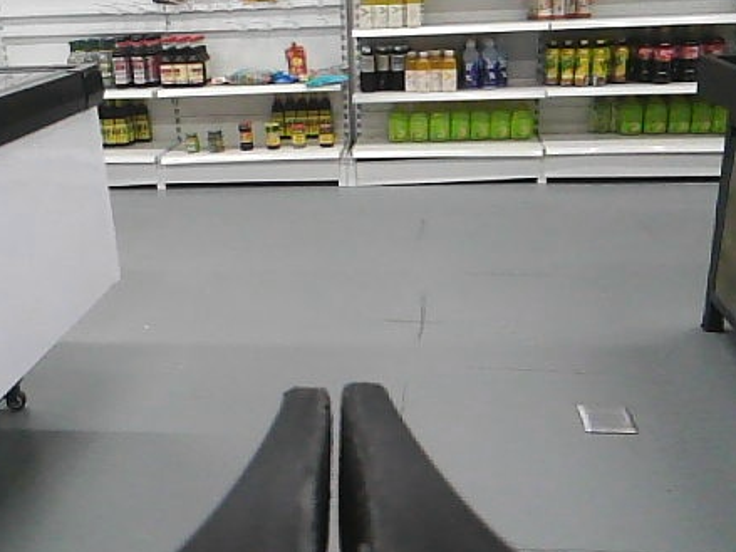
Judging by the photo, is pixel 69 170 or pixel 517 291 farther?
pixel 517 291

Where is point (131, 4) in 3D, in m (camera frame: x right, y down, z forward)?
(-1.164, -1.339, 3.993)

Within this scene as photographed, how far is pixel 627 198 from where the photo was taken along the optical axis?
349.8 cm

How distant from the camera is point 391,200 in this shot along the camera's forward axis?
3616mm

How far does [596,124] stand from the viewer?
12.824 feet

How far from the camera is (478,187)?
375.7 cm

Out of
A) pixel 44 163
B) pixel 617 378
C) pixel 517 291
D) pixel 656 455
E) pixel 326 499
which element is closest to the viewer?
pixel 326 499

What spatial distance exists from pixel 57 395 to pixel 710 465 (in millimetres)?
1526

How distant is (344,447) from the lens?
10.7 centimetres

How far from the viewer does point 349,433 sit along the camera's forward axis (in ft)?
0.34

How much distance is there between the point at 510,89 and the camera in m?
3.75

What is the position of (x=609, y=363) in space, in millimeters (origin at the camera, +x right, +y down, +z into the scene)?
(615, 222, 2172)

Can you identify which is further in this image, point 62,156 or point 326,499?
point 62,156

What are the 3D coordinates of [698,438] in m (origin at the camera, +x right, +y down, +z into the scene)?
(0.707, 0.348, 1.848)

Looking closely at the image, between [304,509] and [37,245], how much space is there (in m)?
1.59

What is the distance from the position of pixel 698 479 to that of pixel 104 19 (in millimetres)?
3464

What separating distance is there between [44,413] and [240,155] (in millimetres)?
2117

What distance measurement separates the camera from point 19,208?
4.819ft

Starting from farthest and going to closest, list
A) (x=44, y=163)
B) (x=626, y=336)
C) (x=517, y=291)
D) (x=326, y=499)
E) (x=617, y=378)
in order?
(x=517, y=291) > (x=626, y=336) > (x=617, y=378) > (x=44, y=163) > (x=326, y=499)

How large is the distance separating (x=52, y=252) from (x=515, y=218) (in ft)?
6.84

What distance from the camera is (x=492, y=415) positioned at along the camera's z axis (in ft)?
6.42

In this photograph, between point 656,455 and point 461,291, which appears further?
point 461,291

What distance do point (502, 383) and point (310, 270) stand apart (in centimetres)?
97.9
